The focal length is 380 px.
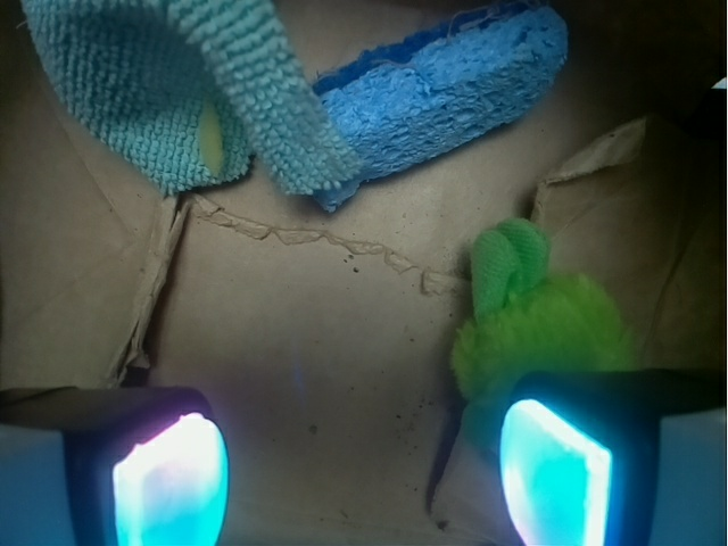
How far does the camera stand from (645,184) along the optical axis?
110 mm

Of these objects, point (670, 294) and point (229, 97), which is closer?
point (229, 97)

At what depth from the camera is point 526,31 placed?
0.083 metres

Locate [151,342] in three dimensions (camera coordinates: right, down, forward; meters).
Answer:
(-0.061, 0.020, 0.116)

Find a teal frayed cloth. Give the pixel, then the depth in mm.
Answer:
(170,92), 86 mm

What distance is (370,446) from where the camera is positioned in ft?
0.391

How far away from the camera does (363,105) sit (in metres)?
0.084

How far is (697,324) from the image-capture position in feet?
0.362

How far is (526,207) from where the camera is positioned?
0.117m

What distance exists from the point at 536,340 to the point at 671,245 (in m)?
0.069

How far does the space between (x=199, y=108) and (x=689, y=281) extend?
0.155 metres

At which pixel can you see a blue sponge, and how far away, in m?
(455, 81), 0.082 m

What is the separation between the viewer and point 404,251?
118mm

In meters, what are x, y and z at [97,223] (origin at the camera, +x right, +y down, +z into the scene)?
(-0.077, -0.017, 0.113)

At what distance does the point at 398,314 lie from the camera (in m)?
0.120

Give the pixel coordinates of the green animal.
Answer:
[545,321]

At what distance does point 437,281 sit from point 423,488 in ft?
0.223

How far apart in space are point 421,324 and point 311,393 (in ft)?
0.135

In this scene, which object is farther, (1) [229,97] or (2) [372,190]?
(2) [372,190]
